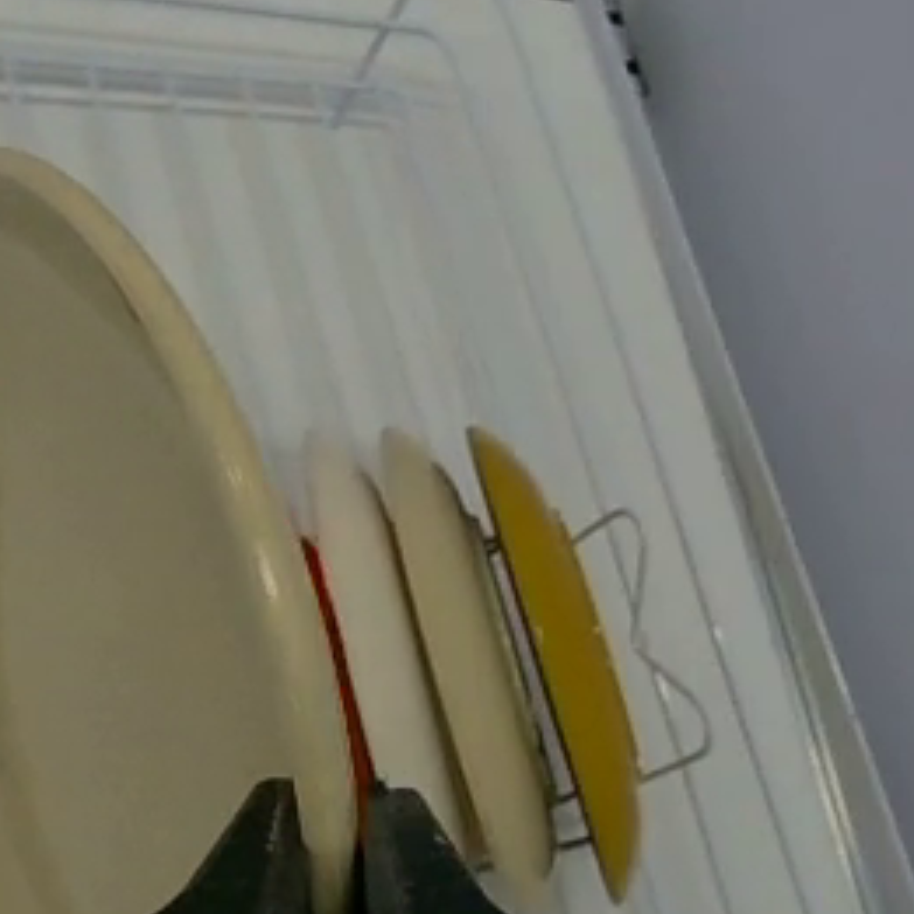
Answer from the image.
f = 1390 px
Input: Does the dish rack at (383, 159) need to move down or up in the image so that it reaches the cream plate at (442, 558)?
Output: Down
Input: Suppose the dish rack at (383, 159) doesn't move. Would the cream plate at (442, 558) have to travel farther from the camera or closer to the camera to reach it?
Output: Farther
